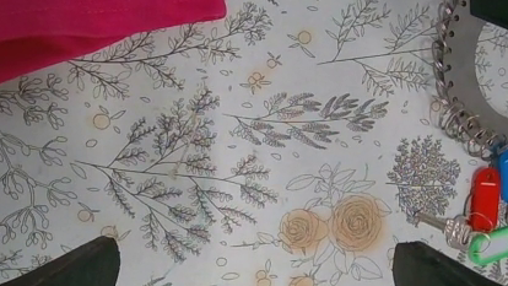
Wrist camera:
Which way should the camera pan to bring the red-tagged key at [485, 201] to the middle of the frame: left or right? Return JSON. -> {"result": "right"}
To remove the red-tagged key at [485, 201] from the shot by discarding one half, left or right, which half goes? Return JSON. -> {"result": "right"}
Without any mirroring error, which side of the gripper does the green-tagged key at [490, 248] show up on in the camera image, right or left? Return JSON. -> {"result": "right"}
